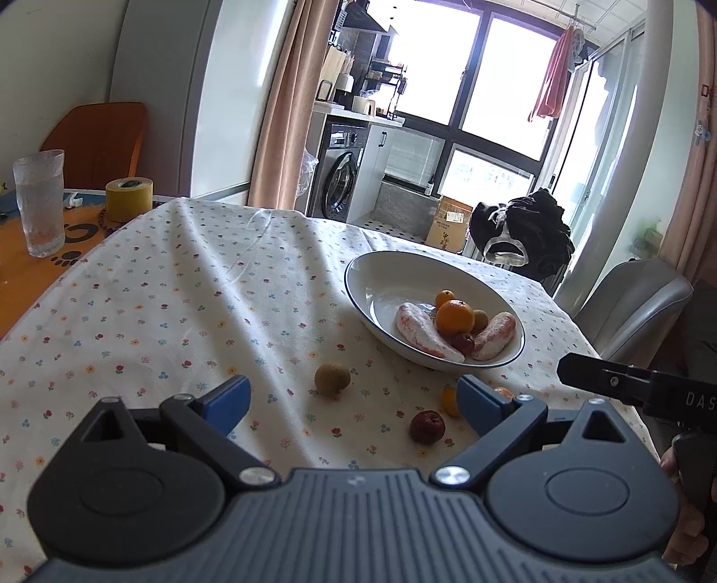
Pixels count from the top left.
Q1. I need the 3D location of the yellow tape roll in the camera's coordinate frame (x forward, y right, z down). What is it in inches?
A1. 15.2, -12.9, -5.9

